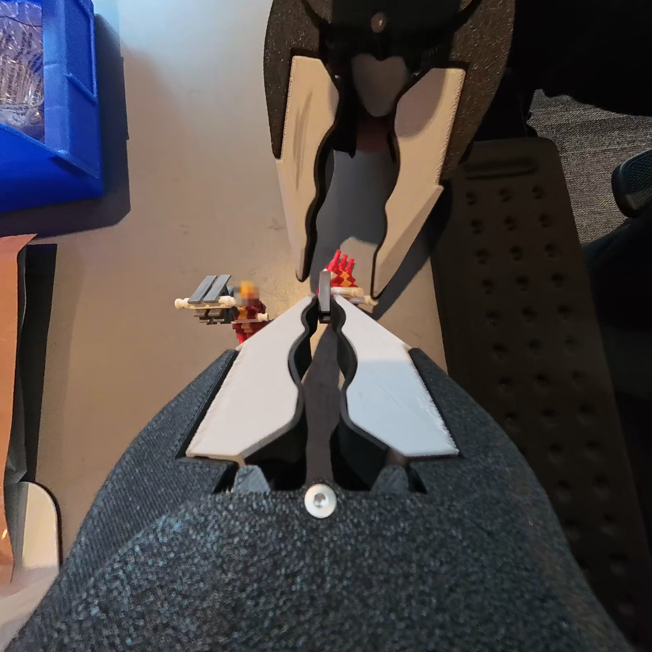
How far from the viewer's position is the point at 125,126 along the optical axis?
23.4cm

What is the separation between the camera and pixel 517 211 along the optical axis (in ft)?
0.624

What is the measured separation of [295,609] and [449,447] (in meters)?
0.044

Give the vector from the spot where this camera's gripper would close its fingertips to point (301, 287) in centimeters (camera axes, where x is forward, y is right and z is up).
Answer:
(6.0, -1.9, 1.4)

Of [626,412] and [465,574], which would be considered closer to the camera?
[465,574]

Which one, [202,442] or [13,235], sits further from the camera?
[13,235]

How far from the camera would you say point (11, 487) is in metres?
0.200

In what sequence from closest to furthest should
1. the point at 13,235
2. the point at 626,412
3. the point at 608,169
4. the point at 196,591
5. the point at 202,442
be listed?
the point at 196,591 → the point at 202,442 → the point at 626,412 → the point at 13,235 → the point at 608,169

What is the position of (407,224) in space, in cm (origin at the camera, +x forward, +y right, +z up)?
(13.3, 4.0, 4.9)

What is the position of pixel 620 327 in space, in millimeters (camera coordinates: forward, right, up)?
(218, 235, -1)

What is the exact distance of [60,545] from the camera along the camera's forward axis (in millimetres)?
198

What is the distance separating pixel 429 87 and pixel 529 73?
0.173 metres

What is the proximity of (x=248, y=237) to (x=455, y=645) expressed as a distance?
22.8 centimetres

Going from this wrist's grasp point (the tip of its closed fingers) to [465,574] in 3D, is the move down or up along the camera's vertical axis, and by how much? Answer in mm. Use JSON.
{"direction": "down", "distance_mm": 54}

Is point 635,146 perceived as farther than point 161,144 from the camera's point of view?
Yes

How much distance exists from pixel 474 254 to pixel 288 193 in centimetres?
13.1

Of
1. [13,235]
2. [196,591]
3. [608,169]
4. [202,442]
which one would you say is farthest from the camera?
[608,169]

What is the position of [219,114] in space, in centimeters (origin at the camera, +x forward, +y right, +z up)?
(23.1, -9.0, 17.9)

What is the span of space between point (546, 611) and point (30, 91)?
35.8 centimetres

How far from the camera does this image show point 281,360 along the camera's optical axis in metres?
0.090

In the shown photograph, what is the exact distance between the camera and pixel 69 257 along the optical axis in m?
0.223

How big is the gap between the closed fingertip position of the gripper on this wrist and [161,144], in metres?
0.211

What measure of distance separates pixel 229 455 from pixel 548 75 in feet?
1.044

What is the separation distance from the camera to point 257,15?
0.240 m

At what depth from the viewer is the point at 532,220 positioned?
0.620 ft

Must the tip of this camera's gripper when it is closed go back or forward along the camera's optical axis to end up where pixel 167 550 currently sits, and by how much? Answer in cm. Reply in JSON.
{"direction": "back", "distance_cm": 10.7}

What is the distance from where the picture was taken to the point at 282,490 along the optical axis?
0.196 metres
